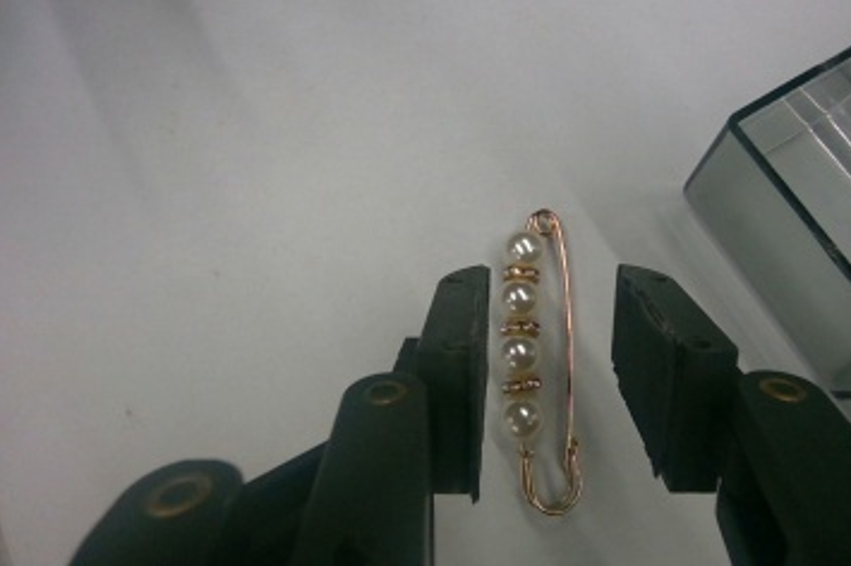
the pearl earring longest visible dimension = 76 mm
